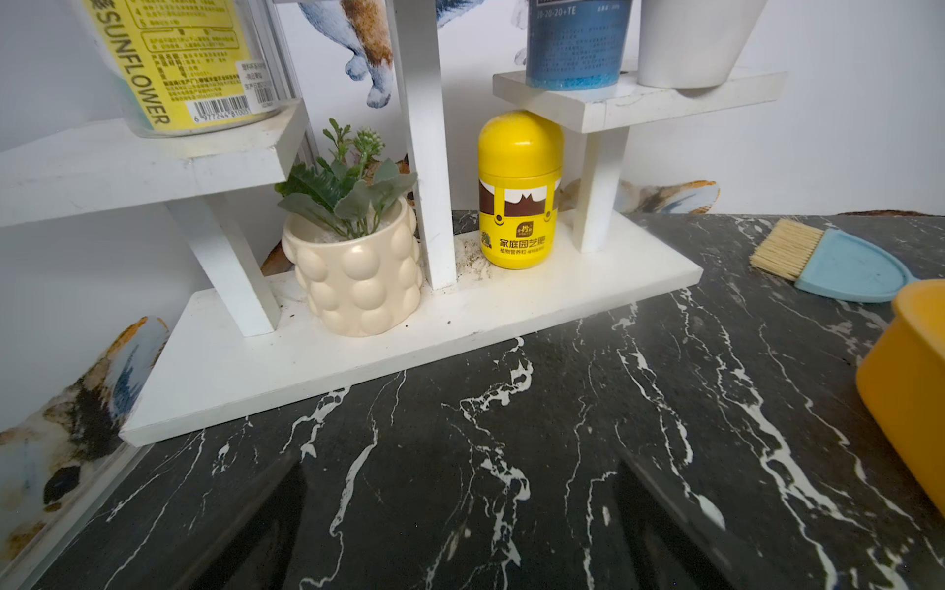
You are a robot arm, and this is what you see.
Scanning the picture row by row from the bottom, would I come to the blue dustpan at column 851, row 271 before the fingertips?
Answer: no
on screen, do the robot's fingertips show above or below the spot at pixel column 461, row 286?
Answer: below
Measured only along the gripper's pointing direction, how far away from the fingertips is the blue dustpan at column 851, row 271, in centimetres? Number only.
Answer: 20.9
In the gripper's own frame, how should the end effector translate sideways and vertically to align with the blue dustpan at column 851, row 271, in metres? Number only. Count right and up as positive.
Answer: +0.353, -0.034
